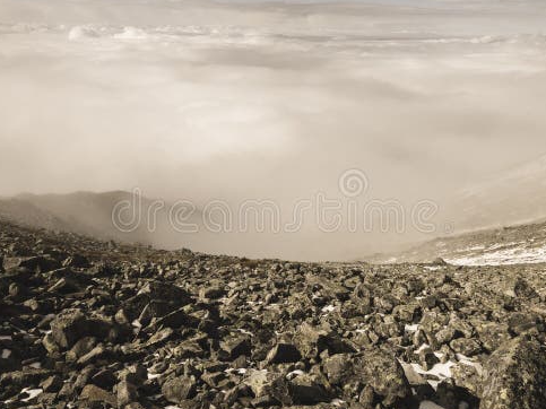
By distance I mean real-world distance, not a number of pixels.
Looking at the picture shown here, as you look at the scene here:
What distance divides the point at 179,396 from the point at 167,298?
808 cm

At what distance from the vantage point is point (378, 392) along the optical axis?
1000cm

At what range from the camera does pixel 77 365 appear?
41.4ft

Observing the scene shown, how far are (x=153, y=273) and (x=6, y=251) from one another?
8782 mm

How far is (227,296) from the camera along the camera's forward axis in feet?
66.8

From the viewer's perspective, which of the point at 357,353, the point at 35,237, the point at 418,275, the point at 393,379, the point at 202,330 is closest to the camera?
the point at 393,379

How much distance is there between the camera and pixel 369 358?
11266 millimetres

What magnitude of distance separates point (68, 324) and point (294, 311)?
28.2ft

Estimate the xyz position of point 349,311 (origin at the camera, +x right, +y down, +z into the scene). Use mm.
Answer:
(3328, 4641, 17295)

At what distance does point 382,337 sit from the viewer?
14677 mm

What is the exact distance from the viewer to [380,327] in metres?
15.3

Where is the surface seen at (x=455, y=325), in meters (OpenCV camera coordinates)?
(6.56, 4.40, 14.34)

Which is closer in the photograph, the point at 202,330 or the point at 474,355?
the point at 474,355

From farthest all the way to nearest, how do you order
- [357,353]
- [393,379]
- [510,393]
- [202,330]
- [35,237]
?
[35,237] → [202,330] → [357,353] → [393,379] → [510,393]

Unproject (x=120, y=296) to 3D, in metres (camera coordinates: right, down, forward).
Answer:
(-7.19, 4.39, 19.21)

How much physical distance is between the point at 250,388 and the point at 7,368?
25.3 feet

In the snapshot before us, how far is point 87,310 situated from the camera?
673 inches

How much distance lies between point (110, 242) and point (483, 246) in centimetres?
5566

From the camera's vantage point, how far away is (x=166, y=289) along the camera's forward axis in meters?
18.9

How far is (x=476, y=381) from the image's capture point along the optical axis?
11.0m

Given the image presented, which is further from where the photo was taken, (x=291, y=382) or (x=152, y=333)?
(x=152, y=333)

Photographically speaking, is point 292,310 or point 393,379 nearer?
point 393,379

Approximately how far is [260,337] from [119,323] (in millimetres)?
5366
